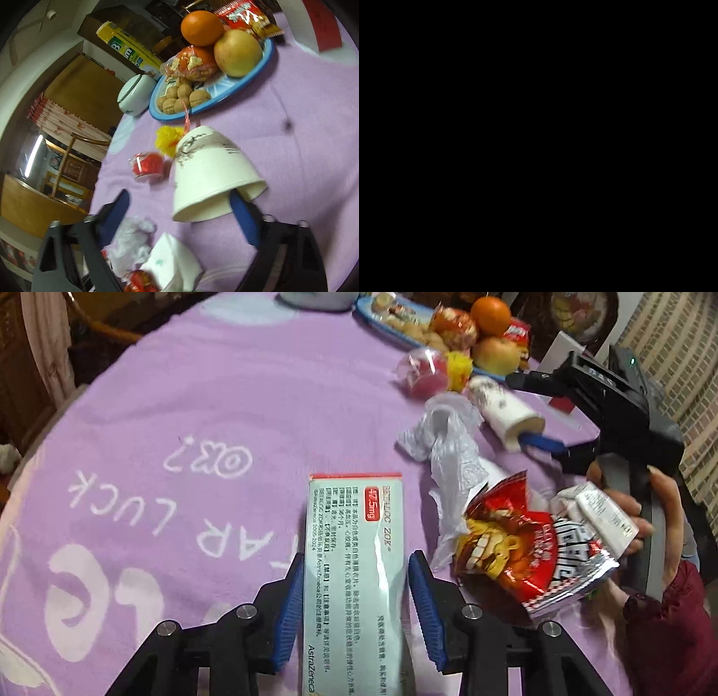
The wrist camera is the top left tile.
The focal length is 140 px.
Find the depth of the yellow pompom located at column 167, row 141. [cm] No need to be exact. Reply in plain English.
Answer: The range from the camera to the yellow pompom located at column 167, row 141 is 17 cm.
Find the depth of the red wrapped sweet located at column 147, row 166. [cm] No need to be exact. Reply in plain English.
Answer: The range from the camera to the red wrapped sweet located at column 147, row 166 is 18 cm.
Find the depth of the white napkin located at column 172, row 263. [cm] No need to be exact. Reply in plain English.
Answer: The range from the camera to the white napkin located at column 172, row 263 is 12 cm.
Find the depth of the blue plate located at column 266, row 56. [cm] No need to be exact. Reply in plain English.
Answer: The range from the camera to the blue plate located at column 266, row 56 is 13 cm.
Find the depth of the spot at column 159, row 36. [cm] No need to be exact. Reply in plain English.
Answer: The range from the camera to the spot at column 159, row 36 is 213 cm.
